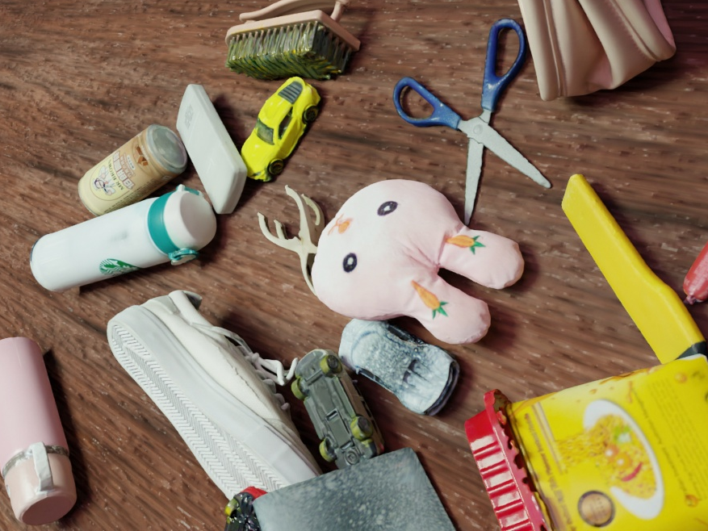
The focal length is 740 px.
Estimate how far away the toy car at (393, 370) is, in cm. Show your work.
Opposite edges: (341, 336), (452, 392)
Real size ~ 9.0 cm
Size in the image = sqrt((452 - 341)**2 + (392 - 336)**2) = 124 px
Depth = focal length * real size / size in the image = 740 * 9.0 / 124 = 53.7 cm
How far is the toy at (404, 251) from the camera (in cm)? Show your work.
Opposite edges: (326, 225), (490, 325)
Real size ~ 14.1 cm
Size in the image = sqrt((490 - 326)**2 + (325 - 225)**2) = 192 px
Depth = focal length * real size / size in the image = 740 * 14.1 / 192 = 54.3 cm
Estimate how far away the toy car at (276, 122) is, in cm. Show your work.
Opposite edges: (310, 84), (249, 178)
Real size ~ 10.5 cm
Size in the image = sqrt((310 - 249)**2 + (178 - 84)**2) = 112 px
Depth = focal length * real size / size in the image = 740 * 10.5 / 112 = 69.4 cm
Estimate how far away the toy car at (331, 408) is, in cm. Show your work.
Opposite edges: (306, 353), (359, 462)
Real size ~ 8.9 cm
Size in the image = sqrt((359 - 306)**2 + (462 - 353)**2) = 121 px
Depth = focal length * real size / size in the image = 740 * 8.9 / 121 = 54.4 cm
